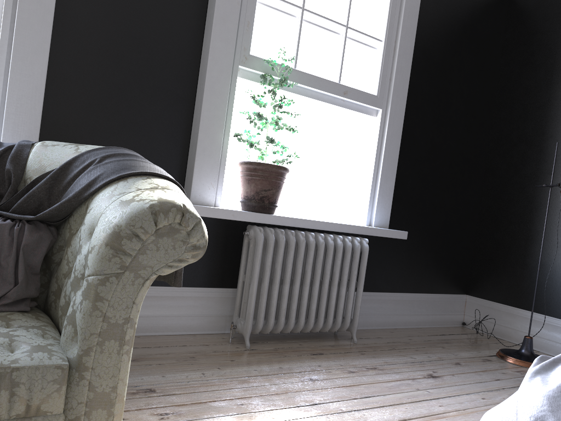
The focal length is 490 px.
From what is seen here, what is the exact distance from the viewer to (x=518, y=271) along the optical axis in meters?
4.64

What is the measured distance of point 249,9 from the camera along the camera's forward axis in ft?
11.0

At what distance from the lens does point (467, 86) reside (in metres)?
4.80

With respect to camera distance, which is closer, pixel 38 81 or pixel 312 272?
pixel 38 81

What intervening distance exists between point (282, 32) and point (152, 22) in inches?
37.1

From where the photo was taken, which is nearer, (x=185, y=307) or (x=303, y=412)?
(x=303, y=412)

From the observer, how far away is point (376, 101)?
4.04 meters

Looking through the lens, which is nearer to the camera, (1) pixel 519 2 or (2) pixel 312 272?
(2) pixel 312 272

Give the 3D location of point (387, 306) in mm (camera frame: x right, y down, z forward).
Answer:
(977, 788, 4456)

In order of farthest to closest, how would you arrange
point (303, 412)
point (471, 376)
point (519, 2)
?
1. point (519, 2)
2. point (471, 376)
3. point (303, 412)

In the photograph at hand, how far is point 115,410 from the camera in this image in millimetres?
1524

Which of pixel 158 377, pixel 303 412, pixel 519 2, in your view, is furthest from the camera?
pixel 519 2

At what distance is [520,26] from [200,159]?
371 cm

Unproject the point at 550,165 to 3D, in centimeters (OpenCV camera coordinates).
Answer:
(250, -51, 448)

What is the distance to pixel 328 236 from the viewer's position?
363 centimetres

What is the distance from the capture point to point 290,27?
3.57 metres

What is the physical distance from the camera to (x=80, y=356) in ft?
4.84

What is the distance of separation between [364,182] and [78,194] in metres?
2.78

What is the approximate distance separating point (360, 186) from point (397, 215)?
45 centimetres

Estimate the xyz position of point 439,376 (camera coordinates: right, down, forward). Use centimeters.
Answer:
(106, 104, 324)

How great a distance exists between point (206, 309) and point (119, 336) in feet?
6.56

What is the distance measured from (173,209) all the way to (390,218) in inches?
124

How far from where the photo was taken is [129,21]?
3043 mm
